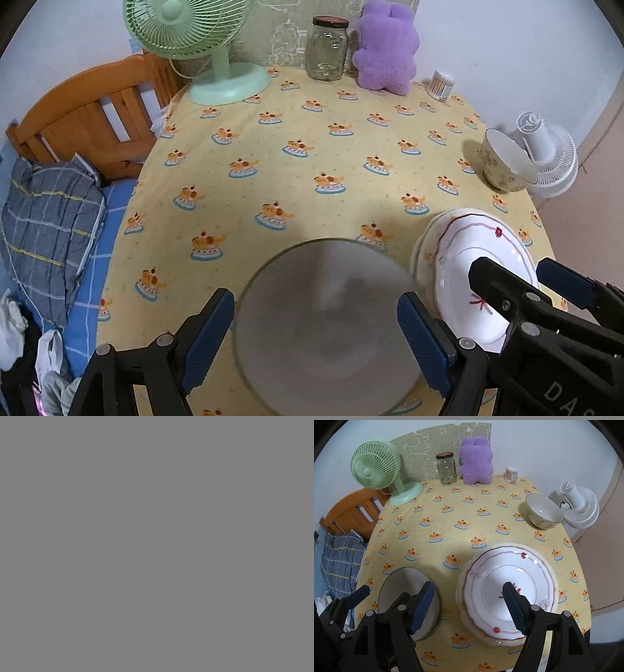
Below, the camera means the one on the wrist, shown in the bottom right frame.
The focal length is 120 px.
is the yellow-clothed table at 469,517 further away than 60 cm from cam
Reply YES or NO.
NO
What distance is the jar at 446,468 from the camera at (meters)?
Approximately 0.380 m.
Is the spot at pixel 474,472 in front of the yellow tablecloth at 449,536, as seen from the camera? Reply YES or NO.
NO
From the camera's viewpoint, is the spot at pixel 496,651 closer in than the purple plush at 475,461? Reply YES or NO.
YES
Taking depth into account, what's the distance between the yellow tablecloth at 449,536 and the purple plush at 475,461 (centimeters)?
It comes to 31.9 cm.
